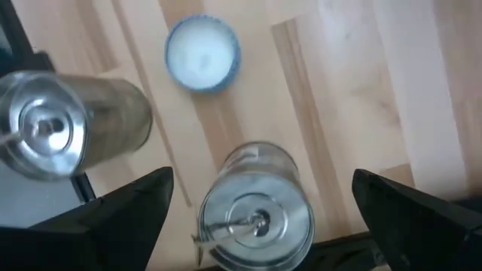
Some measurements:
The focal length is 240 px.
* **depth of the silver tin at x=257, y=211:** 0.159 m
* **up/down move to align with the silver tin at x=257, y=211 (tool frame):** Down by 0.046 m
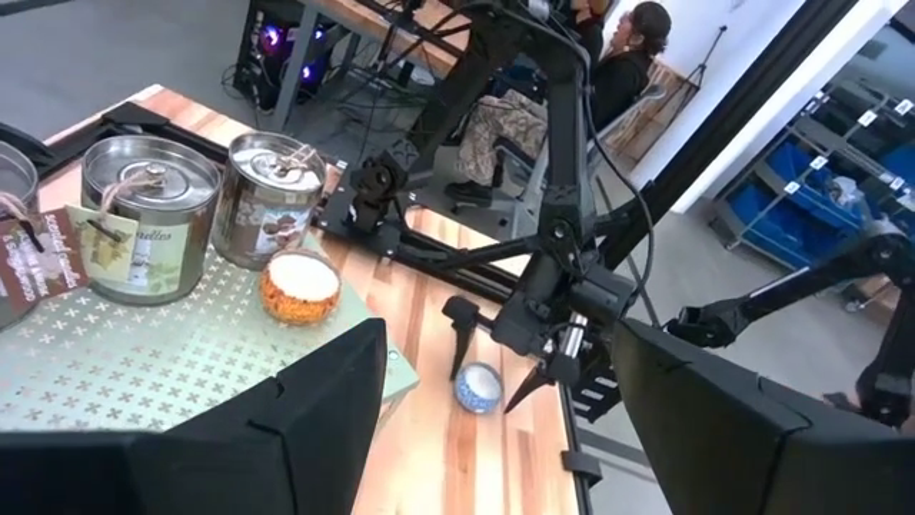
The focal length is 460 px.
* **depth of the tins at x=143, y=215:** 0.280 m
